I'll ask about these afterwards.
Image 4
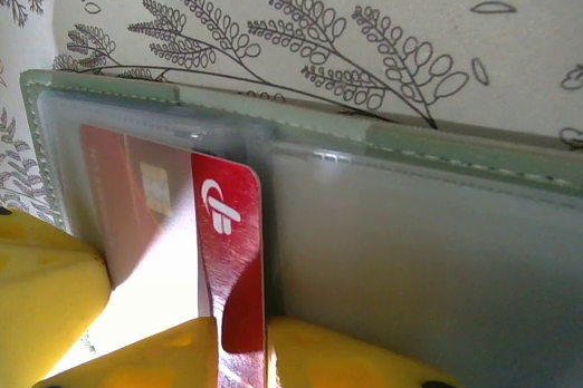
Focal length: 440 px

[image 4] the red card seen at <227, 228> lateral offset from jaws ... 0.1 in to the left
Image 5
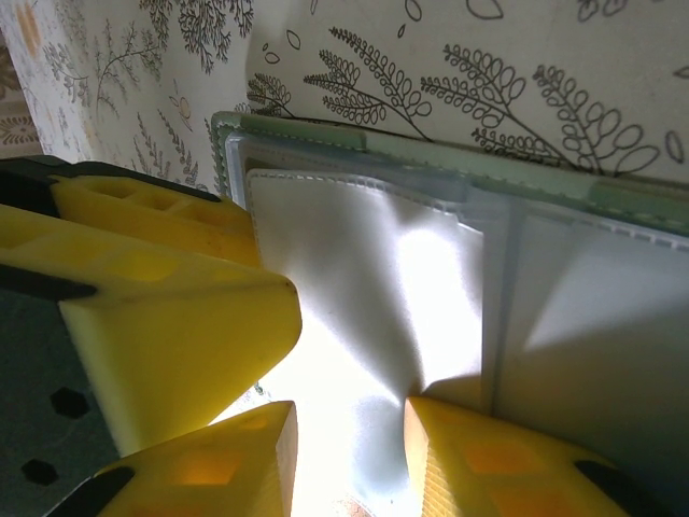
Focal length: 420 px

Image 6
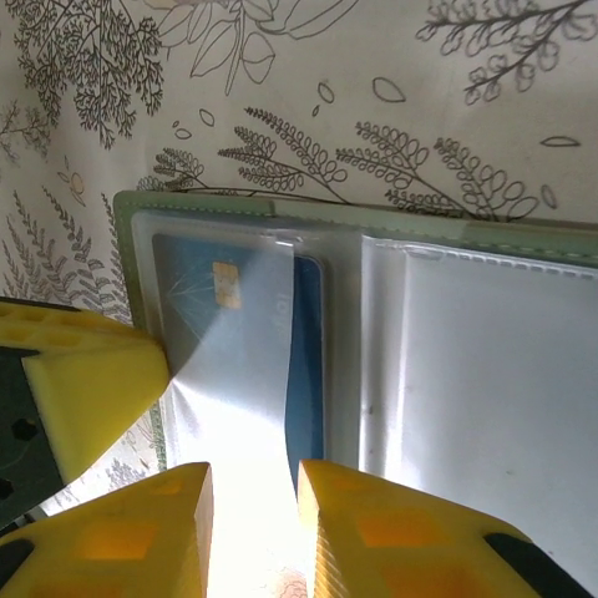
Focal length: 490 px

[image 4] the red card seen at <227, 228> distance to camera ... 3.3 in
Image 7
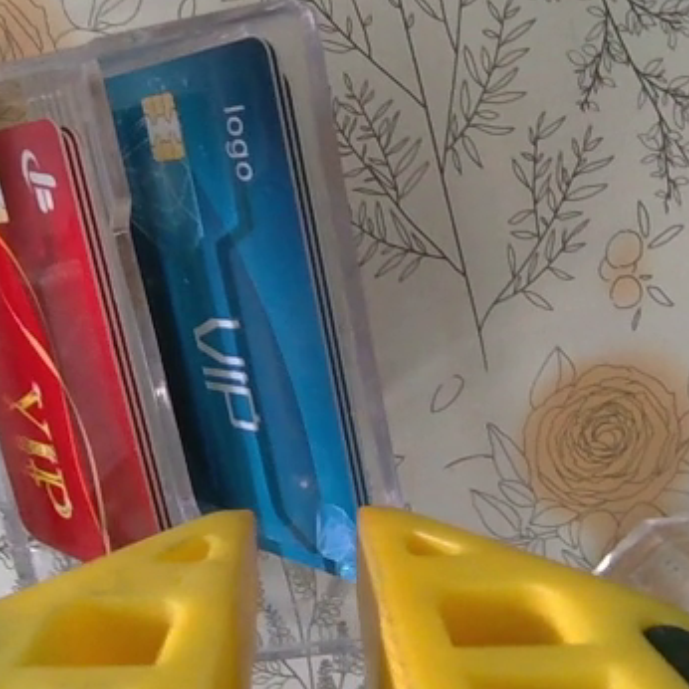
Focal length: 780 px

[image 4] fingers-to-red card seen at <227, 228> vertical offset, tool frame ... 1.0 in up
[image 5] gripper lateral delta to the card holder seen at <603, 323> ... 1.4 in to the right
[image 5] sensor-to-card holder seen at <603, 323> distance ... 2.4 in
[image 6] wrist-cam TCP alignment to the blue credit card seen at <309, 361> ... 0.5 in to the right, 0.6 in up
